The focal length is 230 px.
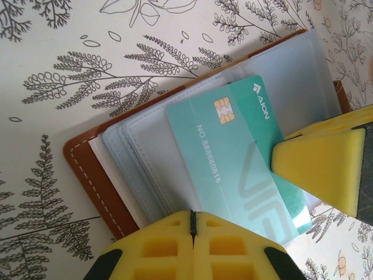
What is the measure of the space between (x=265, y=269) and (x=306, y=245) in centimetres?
12.2

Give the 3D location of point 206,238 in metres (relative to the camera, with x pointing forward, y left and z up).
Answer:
(0.069, -0.006, -0.030)

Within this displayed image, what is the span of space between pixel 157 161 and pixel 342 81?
0.579ft

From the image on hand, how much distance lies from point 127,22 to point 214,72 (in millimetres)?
48

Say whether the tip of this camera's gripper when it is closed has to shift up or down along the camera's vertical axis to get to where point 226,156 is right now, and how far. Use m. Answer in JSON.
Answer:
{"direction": "up", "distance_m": 0.027}

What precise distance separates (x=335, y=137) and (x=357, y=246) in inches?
6.02

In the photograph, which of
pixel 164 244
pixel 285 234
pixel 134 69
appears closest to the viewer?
pixel 164 244

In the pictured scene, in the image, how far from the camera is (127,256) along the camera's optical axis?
0.199 ft

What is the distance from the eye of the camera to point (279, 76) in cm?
12.3

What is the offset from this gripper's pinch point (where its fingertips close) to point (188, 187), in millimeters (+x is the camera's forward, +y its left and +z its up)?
(2, 2, 15)

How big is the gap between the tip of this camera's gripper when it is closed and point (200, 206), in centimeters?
0.8

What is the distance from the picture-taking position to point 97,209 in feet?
0.287

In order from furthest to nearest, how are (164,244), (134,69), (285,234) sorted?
(285,234)
(134,69)
(164,244)

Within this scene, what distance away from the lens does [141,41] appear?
0.100 meters

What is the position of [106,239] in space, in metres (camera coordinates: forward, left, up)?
(0.090, 0.033, -0.039)

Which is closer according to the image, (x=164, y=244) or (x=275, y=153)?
(x=164, y=244)

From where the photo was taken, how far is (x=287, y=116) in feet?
0.416

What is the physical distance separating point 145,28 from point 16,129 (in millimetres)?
65

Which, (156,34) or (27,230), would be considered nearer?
(27,230)

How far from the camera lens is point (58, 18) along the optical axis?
84mm

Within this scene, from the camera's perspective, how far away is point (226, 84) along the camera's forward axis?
10.7cm

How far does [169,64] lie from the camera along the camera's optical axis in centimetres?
10.6

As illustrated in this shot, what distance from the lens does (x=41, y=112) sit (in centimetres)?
8.0

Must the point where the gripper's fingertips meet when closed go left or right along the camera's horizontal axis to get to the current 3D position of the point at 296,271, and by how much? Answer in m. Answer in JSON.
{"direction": "right", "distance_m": 0.024}

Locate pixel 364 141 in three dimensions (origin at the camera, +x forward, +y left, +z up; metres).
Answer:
(0.083, -0.065, 0.000)
